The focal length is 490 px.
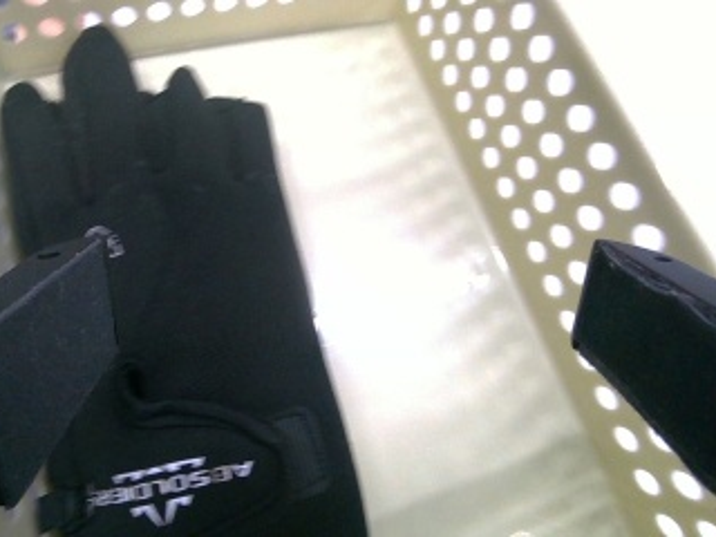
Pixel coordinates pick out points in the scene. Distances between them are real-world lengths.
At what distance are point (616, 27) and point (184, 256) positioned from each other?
0.281 m

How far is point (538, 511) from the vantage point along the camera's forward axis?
0.186 m

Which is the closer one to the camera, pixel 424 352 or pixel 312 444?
pixel 312 444

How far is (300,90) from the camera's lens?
226mm

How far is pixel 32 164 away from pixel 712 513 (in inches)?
10.05

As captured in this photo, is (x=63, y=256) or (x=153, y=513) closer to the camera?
(x=63, y=256)

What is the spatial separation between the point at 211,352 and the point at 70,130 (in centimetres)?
10.1

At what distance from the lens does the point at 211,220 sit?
0.183m

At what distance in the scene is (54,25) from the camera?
18.2 cm

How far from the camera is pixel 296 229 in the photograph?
0.201m

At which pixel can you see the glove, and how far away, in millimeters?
[177, 303], 171 millimeters

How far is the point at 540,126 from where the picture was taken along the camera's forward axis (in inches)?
7.52

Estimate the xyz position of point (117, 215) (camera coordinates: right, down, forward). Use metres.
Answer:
(-0.088, -0.019, 0.171)

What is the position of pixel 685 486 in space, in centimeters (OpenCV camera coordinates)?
(10.6, 7.1, 16.7)

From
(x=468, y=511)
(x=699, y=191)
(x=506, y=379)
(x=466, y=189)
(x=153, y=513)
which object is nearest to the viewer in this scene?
(x=153, y=513)

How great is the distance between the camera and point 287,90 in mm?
224

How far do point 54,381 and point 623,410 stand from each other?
0.186 metres

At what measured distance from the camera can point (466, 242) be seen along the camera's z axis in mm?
220
